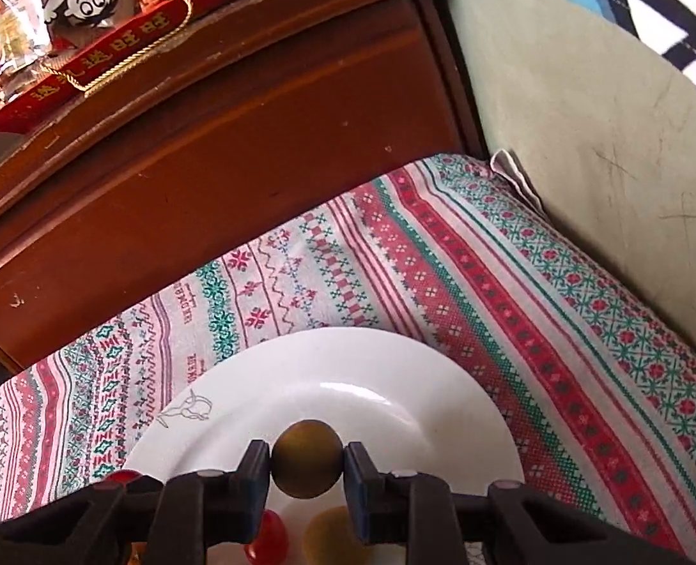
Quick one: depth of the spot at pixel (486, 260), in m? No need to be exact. 0.26
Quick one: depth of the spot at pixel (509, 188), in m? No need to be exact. 0.31
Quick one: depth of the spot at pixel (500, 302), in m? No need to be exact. 0.23
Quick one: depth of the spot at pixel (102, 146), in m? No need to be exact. 0.27
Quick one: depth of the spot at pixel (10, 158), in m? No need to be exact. 0.25
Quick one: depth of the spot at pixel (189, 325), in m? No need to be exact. 0.31
